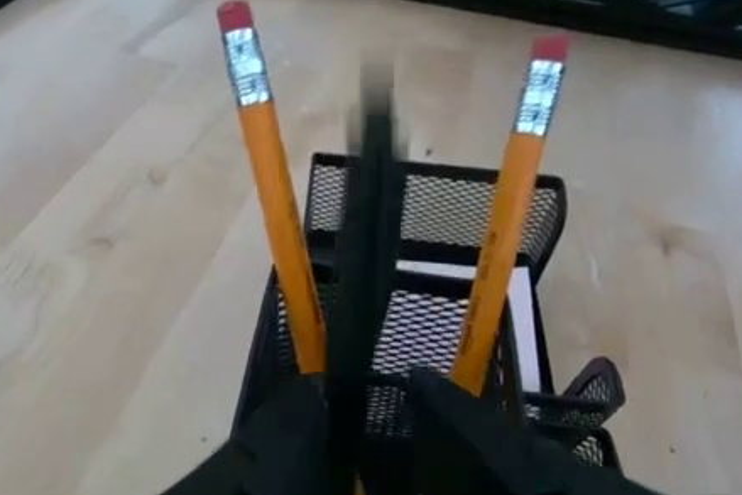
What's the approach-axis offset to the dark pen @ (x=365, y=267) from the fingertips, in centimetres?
1 cm
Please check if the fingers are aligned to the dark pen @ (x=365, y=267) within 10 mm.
no
